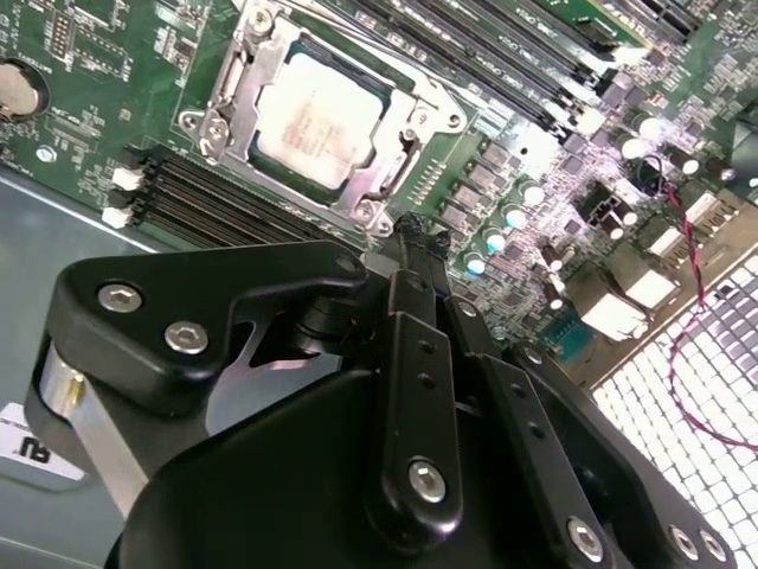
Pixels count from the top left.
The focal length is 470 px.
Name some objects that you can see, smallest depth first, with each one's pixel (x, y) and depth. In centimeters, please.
black RAM slot: [554, 23], 16.6 cm
black RAM slot: [553, 53], 17.2 cm
black RAM slot: [454, 57], 17.5 cm
black RAM slot: [554, 94], 17.8 cm
cylindrical capacitor: [648, 127], 17.9 cm
cylindrical capacitor: [630, 147], 18.3 cm
cylindrical capacitor: [717, 166], 18.7 cm
cylindrical capacitor: [675, 155], 18.9 cm
green motherboard: [545, 136], 19.1 cm
cylindrical capacitor: [628, 217], 19.5 cm
cylindrical capacitor: [532, 195], 19.6 cm
cylindrical capacitor: [610, 224], 20.1 cm
cylindrical capacitor: [514, 217], 20.2 cm
cylindrical capacitor: [494, 238], 20.8 cm
cylindrical capacitor: [553, 261], 20.9 cm
cylindrical capacitor: [475, 264], 21.5 cm
cylindrical capacitor: [554, 300], 22.0 cm

